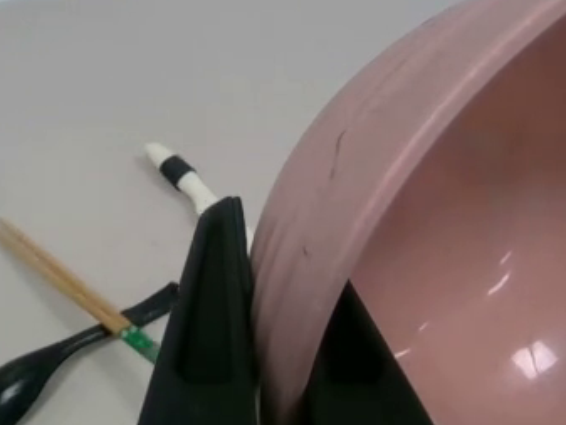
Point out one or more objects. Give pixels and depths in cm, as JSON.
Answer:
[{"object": "black spoon", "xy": [19, 398], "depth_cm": 31.5}, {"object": "bowl", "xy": [523, 281], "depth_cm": 15.8}]

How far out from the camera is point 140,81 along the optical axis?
0.59 meters

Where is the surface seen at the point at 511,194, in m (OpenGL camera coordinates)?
(0.058, 0.004, -0.149)

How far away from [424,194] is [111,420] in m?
0.27

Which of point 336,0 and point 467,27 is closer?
point 467,27

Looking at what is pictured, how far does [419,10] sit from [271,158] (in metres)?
0.36

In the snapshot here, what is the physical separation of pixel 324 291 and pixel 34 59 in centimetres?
63.3

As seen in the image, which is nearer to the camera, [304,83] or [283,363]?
[283,363]

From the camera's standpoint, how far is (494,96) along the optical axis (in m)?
0.13

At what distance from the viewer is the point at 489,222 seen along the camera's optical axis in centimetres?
15.1

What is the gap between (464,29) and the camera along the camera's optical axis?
0.282 ft

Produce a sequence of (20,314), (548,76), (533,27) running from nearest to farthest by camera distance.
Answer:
(533,27), (548,76), (20,314)

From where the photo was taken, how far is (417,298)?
0.15 meters

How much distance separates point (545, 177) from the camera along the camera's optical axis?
149 millimetres

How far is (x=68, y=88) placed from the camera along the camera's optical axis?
0.57 meters

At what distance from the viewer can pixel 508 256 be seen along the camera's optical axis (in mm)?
156

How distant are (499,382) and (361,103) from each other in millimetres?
102

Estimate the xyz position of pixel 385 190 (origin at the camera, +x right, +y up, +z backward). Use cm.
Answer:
(1.3, 0.3, -7.3)
